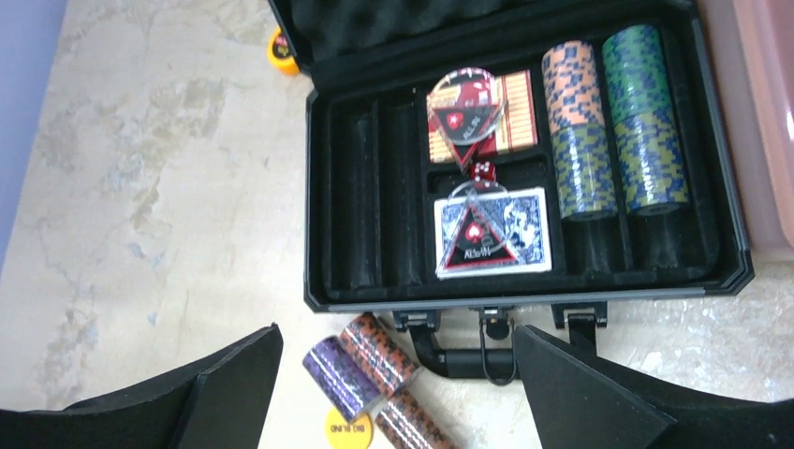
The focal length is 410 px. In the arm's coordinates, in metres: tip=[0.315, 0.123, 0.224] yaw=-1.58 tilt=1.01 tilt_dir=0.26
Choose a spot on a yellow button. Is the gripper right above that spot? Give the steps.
Yellow button: pixel (337, 429)
Where the gripper would land: (490, 324)
Error right in the picture ≈ -0.149 m
Error up in the picture ≈ -0.094 m
Picture right, in the arm's axes = (cos(yaw), sin(yaw)) = (cos(-1.58), sin(-1.58)) = (-0.009, -1.000)
Picture up, in the arm's axes = (-sin(yaw), cos(yaw)) = (1.000, -0.009)
Move = error right × picture right + error up × picture up = -0.149 × (-0.009, -1.000) + (-0.094) × (1.000, -0.009) = (-0.093, 0.150) m
Target = tip + move = (0.315, 0.123) + (-0.093, 0.150) = (0.222, 0.273) m
Length of the move = √((-0.093)² + 0.150²) = 0.176 m
Lined up (within 0.02 m)? 0.176 ≥ 0.02, so no
